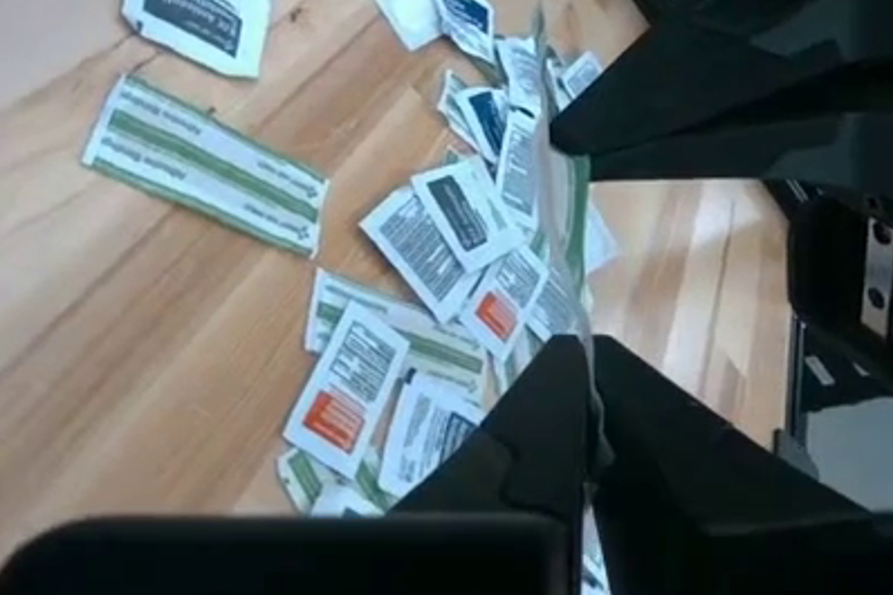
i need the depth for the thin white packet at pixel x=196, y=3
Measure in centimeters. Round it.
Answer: Roughly 28 cm.
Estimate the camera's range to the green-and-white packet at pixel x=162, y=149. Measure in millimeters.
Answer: Roughly 251 mm.
